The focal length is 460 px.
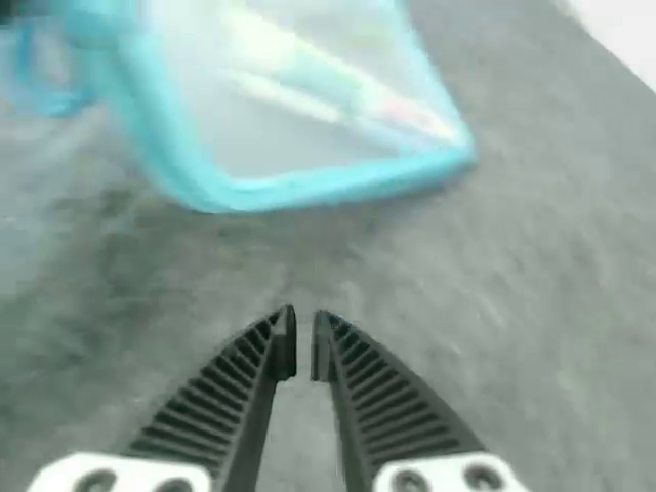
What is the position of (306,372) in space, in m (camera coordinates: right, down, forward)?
(-0.015, 0.063, 0.231)

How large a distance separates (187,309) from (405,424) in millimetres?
166

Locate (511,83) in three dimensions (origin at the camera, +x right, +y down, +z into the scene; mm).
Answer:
(129, -120, 342)

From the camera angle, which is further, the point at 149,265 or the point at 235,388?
the point at 149,265

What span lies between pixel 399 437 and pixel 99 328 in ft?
0.592

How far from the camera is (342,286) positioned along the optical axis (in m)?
0.252

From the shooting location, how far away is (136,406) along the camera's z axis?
0.209 meters

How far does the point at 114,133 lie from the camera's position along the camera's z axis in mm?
256

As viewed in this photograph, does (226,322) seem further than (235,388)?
Yes

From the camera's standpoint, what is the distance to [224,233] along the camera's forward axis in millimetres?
249

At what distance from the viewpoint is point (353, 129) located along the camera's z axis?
0.951 ft

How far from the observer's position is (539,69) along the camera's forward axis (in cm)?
35.4

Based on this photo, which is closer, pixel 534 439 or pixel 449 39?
pixel 534 439

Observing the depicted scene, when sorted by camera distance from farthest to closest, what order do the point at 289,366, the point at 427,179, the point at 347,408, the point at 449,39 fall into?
the point at 449,39, the point at 427,179, the point at 289,366, the point at 347,408

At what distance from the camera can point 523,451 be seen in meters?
0.241

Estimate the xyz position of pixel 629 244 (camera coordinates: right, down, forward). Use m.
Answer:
(0.195, -0.001, 0.309)

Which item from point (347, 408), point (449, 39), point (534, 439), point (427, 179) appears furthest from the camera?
point (449, 39)

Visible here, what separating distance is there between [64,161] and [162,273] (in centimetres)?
8.1

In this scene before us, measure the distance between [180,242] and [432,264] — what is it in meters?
0.140

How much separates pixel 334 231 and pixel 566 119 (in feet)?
0.669

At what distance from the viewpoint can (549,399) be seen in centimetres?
25.5

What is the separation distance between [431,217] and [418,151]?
45 mm

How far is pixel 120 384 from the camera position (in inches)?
8.31
